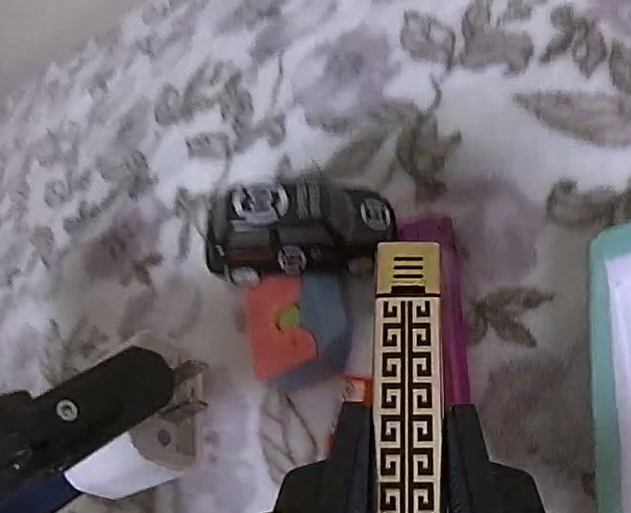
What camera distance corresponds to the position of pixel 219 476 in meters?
0.22

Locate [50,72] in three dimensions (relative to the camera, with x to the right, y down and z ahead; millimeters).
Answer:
(-356, -240, 673)

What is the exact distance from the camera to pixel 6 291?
1.454 ft

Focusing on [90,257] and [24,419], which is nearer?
[24,419]

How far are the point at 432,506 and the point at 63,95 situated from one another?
60.7 centimetres

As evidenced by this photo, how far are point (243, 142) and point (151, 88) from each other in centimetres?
16.6

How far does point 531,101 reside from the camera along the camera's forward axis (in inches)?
8.27

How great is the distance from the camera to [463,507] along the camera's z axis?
0.284 feet

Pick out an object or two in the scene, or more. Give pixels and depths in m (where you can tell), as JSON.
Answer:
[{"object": "teal-rimmed white box", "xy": [605, 359], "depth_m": 0.131}, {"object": "purple tube", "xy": [447, 285]}, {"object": "black toy car", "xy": [298, 220], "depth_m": 0.200}, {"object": "slim gold-and-black patterned bar", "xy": [409, 415], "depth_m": 0.115}]

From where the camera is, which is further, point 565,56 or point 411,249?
point 565,56

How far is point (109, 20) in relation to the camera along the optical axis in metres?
0.61

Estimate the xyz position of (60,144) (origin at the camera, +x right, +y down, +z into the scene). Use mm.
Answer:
(-248, -106, 508)

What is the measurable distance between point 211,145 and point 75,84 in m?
0.33

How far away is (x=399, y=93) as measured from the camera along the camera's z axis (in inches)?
10.04

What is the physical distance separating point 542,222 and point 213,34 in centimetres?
31.1

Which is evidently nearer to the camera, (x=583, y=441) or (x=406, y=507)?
(x=406, y=507)

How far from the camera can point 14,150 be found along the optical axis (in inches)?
24.09

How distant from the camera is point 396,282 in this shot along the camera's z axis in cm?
13.3
